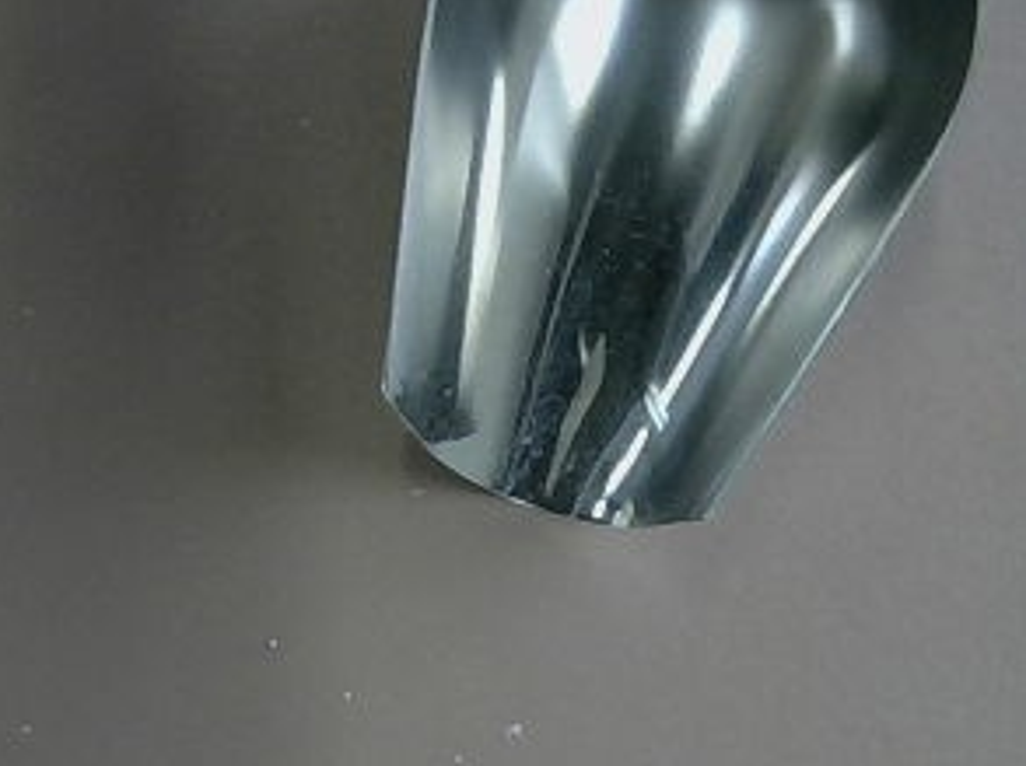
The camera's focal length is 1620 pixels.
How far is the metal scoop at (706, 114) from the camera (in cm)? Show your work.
Actual size ≈ 9.3 cm
Edge pixels: (423, 77), (933, 145)
Apparent size = √((933 − 423)² + (145 − 77)²) = 515 px
Distance from the camera = focal length × actual size ÷ apparent size = 1620 × 9.3 ÷ 515 = 29.3 cm
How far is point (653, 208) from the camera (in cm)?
30.4
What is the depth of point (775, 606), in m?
0.336
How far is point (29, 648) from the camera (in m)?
0.333
